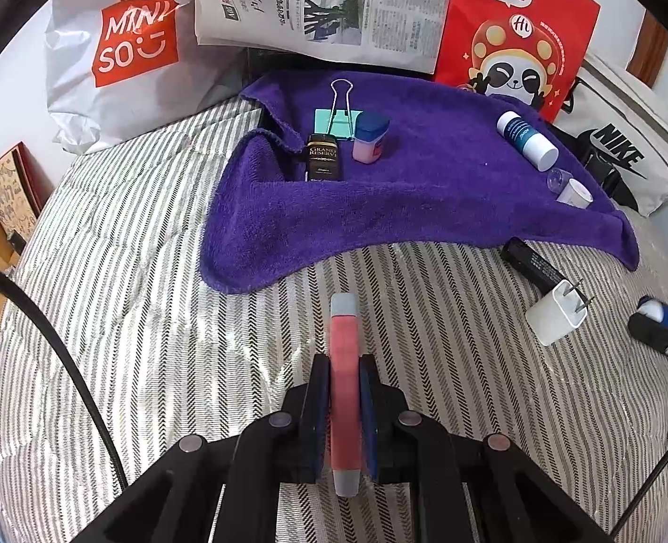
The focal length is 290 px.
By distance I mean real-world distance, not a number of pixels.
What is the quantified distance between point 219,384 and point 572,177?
0.341m

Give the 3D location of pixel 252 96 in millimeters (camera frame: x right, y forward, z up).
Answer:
(-72, 214, 155)

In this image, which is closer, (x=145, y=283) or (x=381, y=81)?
(x=145, y=283)

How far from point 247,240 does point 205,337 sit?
0.170 ft

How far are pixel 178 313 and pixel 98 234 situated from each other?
11.1cm

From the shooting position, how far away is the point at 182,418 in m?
0.106

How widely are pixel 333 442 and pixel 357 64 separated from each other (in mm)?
325

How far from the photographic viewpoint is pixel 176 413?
4.21 inches

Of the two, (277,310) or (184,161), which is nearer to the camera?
(277,310)

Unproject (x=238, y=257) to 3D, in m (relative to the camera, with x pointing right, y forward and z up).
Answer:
(-0.047, 0.139, 0.007)

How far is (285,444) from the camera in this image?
0.229 ft

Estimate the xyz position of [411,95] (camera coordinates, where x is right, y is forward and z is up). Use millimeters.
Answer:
(85, 272, 197)

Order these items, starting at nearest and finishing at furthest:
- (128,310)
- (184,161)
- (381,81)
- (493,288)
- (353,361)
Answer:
(353,361)
(128,310)
(493,288)
(184,161)
(381,81)

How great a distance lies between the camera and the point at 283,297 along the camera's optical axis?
0.476 ft

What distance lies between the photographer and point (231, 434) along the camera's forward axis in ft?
0.346

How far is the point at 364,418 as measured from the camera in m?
0.086

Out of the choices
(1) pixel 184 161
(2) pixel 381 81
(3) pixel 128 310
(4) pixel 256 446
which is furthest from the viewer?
(2) pixel 381 81

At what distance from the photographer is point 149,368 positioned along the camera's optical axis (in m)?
0.117

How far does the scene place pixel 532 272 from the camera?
0.516 feet

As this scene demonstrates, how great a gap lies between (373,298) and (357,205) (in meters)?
0.048

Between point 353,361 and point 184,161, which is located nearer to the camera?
point 353,361

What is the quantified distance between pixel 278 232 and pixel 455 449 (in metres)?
0.119

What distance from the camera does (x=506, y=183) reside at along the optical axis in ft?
0.715
